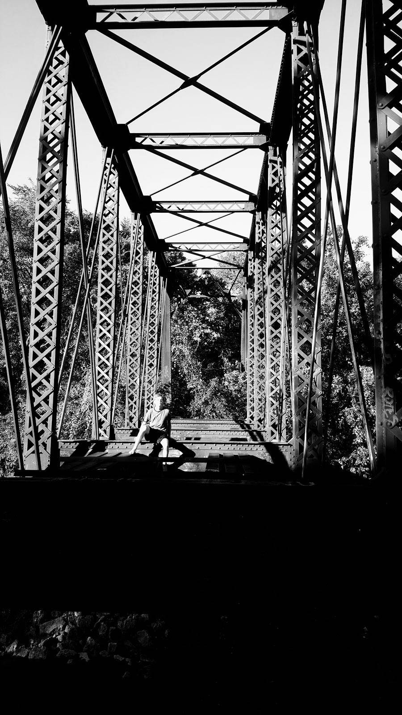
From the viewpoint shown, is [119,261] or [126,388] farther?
[126,388]

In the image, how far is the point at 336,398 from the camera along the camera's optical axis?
923 inches

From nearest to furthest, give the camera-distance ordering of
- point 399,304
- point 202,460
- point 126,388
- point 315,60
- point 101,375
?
point 399,304 → point 315,60 → point 202,460 → point 101,375 → point 126,388

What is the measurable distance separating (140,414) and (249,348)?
691cm

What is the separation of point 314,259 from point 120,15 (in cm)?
565

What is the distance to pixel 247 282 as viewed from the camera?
919 inches

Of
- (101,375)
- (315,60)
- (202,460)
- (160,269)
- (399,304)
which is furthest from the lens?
(160,269)

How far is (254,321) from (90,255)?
486 inches

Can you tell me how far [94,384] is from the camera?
9008 mm

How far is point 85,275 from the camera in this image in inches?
339

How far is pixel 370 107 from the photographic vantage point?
339 centimetres

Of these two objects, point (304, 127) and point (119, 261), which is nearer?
point (304, 127)

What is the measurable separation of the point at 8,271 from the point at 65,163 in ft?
71.5

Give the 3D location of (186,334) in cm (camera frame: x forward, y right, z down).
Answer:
(3272, -113, -171)

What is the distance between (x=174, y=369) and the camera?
3275 cm

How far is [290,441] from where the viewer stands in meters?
7.56

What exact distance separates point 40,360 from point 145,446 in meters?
3.32

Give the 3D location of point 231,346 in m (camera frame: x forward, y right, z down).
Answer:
(34.69, 2.42, -0.84)

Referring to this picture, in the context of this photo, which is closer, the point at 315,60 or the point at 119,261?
the point at 315,60

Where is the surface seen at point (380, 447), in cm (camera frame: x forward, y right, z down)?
(318, 132, 66)

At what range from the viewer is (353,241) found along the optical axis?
1048 inches

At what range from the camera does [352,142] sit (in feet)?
14.3

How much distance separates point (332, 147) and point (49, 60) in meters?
4.60
